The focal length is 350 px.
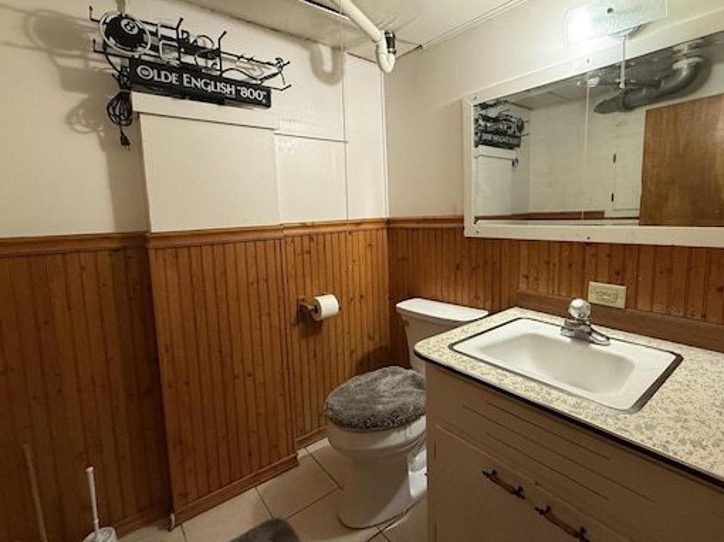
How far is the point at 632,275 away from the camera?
1173 mm

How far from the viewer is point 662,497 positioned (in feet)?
2.16

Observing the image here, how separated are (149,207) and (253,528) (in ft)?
4.47

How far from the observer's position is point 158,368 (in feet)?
5.19

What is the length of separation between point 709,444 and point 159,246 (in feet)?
5.64

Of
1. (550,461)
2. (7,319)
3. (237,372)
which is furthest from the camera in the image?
(237,372)

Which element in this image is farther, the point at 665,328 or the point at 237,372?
the point at 237,372

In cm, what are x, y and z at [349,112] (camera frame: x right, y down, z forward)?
(-6, -92, 197)

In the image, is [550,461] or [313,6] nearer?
[550,461]

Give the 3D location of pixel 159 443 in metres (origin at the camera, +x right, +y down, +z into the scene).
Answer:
(-0.84, 0.72, 1.63)

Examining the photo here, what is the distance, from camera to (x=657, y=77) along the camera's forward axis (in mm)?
1065

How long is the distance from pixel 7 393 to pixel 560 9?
2443mm

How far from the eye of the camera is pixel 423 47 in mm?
1787

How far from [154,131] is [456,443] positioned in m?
1.54

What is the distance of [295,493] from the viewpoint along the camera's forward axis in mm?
1733

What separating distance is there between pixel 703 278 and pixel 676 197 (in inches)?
10.8

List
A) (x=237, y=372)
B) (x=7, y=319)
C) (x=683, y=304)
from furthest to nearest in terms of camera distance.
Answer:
(x=237, y=372)
(x=7, y=319)
(x=683, y=304)

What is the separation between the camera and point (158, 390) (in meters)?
1.60

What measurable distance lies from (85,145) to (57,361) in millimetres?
798

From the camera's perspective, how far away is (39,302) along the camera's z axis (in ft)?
4.46

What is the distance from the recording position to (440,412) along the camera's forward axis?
1.12 m

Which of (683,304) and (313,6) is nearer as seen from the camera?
(683,304)

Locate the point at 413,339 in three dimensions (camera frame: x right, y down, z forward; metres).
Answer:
(0.29, 0.36, 1.89)
